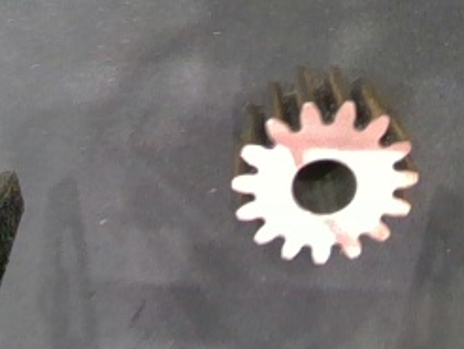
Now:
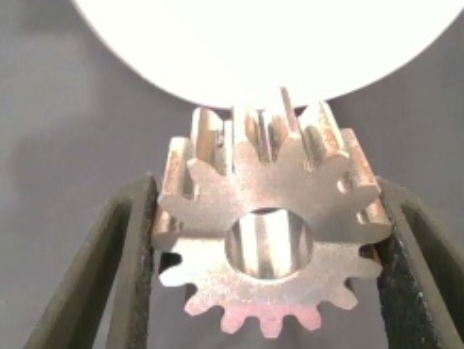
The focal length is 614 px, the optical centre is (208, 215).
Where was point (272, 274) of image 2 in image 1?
moved
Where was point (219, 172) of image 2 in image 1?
moved
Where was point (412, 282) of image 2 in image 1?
on the gripper
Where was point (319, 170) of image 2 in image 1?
moved
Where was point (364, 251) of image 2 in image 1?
on the gripper
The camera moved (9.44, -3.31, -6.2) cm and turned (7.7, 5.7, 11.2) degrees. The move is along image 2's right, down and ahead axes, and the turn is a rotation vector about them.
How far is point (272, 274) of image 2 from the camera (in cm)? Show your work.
In image 1: it moved, so can't triangulate
Depth ≈ 11.4 cm
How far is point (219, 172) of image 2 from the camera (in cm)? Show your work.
In image 1: it moved, so can't triangulate
Depth ≈ 10.3 cm
